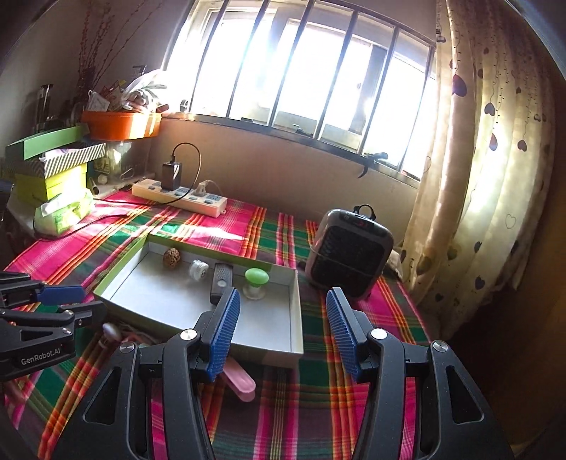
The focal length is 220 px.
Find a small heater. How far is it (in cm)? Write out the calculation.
Location: (350, 253)
Endpoints: (313, 239), (383, 268)
Size in pixels = √((383 − 313)² + (268 − 239)²) = 76 px
Real size ≈ 11.5 cm
Depth = focal length × real size / size in pixels = 220 × 11.5 / 76 = 33.3 cm
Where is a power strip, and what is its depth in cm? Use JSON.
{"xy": [175, 194], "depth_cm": 46.3}
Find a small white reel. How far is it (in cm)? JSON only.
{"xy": [197, 270], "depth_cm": 27.5}
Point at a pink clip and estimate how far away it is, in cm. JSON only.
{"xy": [239, 380], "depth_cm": 16.3}
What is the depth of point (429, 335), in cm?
29.7
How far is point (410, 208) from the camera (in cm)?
61.4
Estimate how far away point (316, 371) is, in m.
0.212
